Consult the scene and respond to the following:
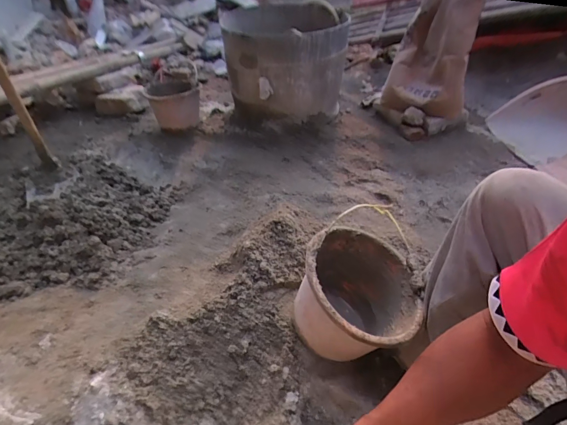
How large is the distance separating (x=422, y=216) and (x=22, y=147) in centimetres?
185.4

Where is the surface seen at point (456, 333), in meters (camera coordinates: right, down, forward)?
(0.201, 0.141, 0.385)

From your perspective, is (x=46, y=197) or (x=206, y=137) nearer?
(x=46, y=197)

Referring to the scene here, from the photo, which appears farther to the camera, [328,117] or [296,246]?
[328,117]

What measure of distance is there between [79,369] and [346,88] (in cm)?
172.7

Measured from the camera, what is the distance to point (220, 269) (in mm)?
893

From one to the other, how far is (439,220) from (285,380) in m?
0.727

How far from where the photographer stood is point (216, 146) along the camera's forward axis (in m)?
1.544

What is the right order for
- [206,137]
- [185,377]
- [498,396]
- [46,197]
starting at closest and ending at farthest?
1. [498,396]
2. [185,377]
3. [46,197]
4. [206,137]

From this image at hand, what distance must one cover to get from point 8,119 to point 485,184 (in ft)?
6.663

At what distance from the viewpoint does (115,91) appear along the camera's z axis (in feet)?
6.081

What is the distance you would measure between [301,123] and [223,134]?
0.374 m

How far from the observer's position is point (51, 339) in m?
0.756

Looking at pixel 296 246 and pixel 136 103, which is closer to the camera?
pixel 296 246

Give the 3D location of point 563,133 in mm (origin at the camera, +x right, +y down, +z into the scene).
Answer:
(1134, -320, 1343)

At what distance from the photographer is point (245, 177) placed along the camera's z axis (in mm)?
1317

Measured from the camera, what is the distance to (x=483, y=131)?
145.3 cm

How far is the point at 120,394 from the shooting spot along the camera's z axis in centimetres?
68.4

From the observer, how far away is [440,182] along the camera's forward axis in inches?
48.89

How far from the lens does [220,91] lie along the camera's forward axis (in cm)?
219.7

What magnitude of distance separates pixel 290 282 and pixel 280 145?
2.707 feet

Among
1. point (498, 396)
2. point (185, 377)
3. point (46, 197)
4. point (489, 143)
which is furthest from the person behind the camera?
point (489, 143)

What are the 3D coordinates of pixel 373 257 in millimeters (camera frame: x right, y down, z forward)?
(215, 107, 798)
